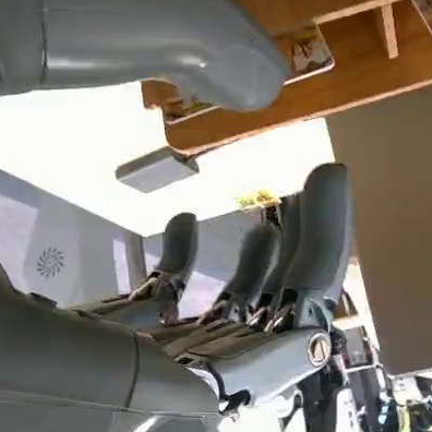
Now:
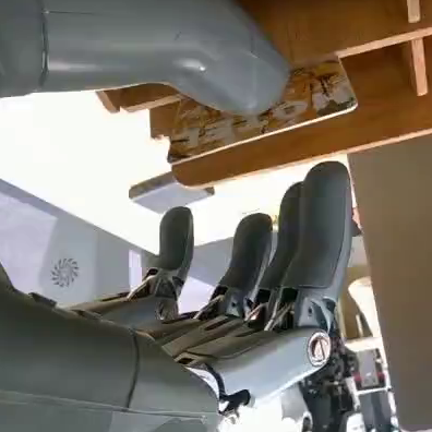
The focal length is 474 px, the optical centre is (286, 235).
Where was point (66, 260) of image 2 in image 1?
[50, 250]
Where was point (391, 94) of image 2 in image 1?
[365, 56]
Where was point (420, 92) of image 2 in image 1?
[391, 54]
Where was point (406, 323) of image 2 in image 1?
[388, 278]
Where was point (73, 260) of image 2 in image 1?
[58, 250]
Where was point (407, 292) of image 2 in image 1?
[388, 250]
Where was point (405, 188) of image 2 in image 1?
[383, 154]
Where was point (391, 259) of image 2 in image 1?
[372, 220]
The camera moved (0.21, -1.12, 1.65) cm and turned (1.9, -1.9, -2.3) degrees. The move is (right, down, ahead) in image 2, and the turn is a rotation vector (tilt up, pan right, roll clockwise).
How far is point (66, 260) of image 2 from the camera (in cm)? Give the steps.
In image 1: (50, 250)
Lens distortion: small
Corrected for the turn = (50, 250) rotated by (-1.9, 1.9, 2.3) degrees = (68, 256)
Parallax in y = 256 - 260 = -4 px, too small to triangulate
Depth ≈ 144.5 cm
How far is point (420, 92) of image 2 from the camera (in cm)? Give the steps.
In image 1: (391, 54)
Lens distortion: small
Corrected for the turn = (391, 54) rotated by (-1.9, 1.9, 2.3) degrees = (413, 75)
Parallax in y = 75 - 92 = -17 px
Pixels from centre = 75 - 235 = -160 px
Depth = (focal length * move down - pixels from centre * move ahead) / parallax = (474 * (-1.12) - (-160) * 1.65) / (-17) = (-530.88 - (-264)) / (-17) = -266.88 / (-17) = 15.7 cm
